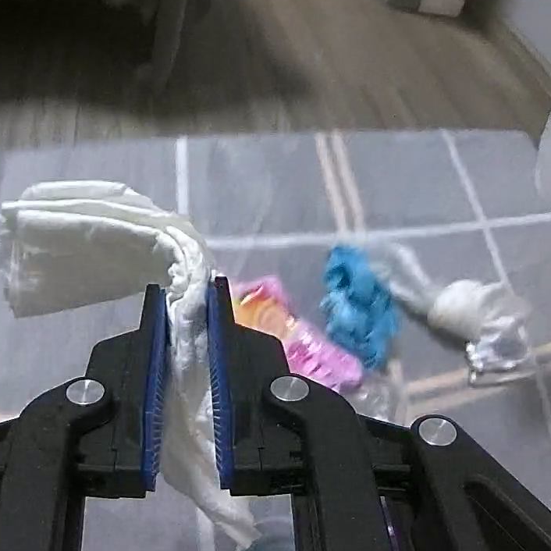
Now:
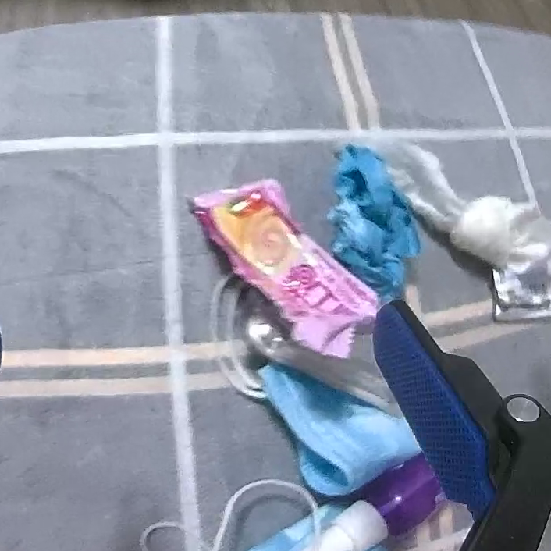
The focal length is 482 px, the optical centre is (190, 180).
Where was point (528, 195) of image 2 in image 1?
[500, 276]
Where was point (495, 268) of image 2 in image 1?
[469, 340]
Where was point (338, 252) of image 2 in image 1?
[329, 333]
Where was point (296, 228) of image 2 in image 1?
[293, 314]
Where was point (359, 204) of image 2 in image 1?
[346, 293]
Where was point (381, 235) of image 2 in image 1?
[364, 318]
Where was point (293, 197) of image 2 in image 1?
[291, 289]
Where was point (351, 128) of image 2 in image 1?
[340, 231]
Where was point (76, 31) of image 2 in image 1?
[105, 150]
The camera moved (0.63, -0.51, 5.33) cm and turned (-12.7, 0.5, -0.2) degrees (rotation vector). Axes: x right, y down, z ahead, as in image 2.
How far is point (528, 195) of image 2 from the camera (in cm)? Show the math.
Match in image 1: (500, 276)
Lens distortion: too large to triangulate
Depth ≈ 27.1 cm
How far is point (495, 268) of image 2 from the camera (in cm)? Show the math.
Match in image 1: (469, 340)
Lens distortion: too large to triangulate
Depth ≈ 23.9 cm
